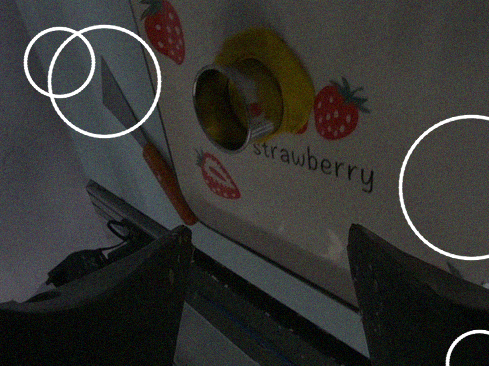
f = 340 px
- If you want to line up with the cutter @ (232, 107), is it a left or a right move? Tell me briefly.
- Hmm, left.
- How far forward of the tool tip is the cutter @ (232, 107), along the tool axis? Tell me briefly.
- 0.133 m forward.
